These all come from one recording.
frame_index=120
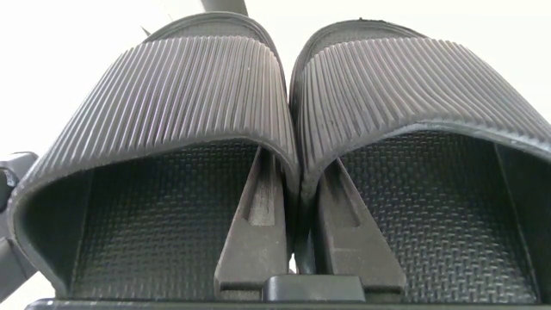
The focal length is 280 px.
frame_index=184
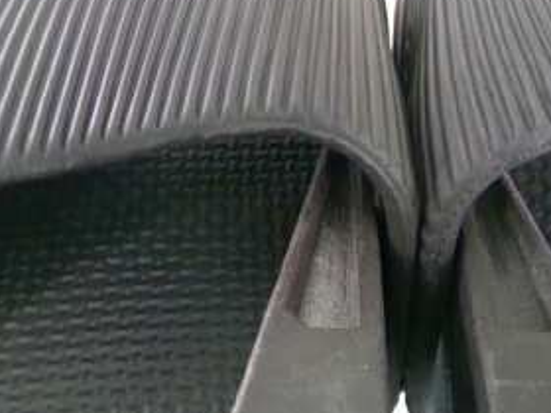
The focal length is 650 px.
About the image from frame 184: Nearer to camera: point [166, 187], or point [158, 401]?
Point [158, 401], I think.
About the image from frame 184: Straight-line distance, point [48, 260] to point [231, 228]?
Looks like 3.2 centimeters.
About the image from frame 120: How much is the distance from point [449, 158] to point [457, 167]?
0.5 centimeters
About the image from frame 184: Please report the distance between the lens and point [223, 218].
I'd estimate 12.2 centimeters.
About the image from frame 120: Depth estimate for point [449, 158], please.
The camera is 11.9 centimeters from point [449, 158].
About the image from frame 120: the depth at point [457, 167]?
About 11.9 centimeters from the camera.
